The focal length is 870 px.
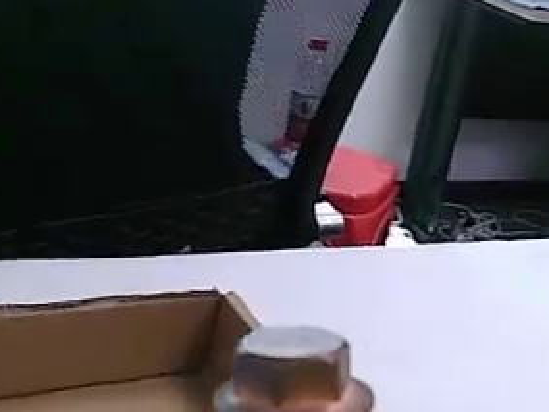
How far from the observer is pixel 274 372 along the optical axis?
117 millimetres

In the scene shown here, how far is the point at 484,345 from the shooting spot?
0.482 m

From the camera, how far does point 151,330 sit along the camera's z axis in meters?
0.391

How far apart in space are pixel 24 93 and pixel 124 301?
344mm

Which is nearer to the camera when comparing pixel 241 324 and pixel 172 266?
pixel 241 324

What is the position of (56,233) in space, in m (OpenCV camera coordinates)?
(-0.187, 0.025, 0.760)

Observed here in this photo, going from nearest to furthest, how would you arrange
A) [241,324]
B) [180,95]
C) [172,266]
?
[241,324], [172,266], [180,95]

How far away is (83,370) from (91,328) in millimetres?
20

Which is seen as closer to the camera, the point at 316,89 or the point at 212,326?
the point at 212,326

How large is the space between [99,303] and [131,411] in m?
0.049

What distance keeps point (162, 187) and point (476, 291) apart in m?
0.335

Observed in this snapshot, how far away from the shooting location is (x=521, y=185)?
8.872 ft

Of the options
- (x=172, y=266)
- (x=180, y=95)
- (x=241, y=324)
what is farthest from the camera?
(x=180, y=95)

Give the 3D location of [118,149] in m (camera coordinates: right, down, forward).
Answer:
(-0.130, -0.047, 0.741)

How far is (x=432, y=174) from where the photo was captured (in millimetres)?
2507

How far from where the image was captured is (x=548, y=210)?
2.724 meters

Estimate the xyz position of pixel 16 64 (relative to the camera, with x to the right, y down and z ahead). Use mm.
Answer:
(-190, -104, 666)

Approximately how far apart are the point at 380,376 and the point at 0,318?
0.186m

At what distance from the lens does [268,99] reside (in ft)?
2.596

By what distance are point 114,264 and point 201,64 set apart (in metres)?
0.263

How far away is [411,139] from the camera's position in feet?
8.768

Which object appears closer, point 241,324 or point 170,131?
point 241,324

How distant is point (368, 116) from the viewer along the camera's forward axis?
2.622m
